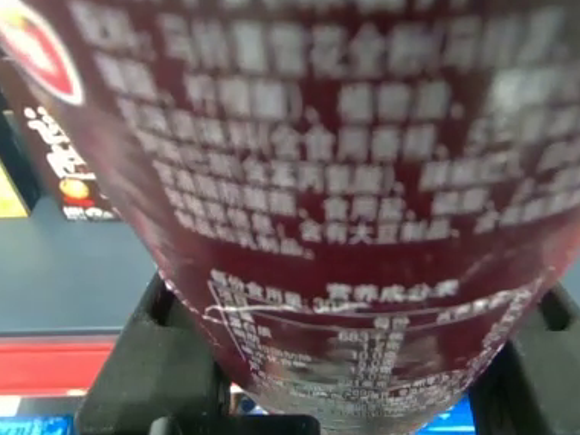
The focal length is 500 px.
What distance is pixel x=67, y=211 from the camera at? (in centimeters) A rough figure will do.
about 39 cm

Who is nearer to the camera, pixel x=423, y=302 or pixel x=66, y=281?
pixel x=423, y=302

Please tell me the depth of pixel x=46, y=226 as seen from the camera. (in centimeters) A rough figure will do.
about 40 cm

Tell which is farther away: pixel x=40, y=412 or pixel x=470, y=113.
pixel x=40, y=412

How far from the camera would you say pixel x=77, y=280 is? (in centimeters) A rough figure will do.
about 37 cm

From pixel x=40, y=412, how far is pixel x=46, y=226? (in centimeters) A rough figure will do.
about 36 cm

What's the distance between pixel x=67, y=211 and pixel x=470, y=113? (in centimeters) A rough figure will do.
about 40 cm

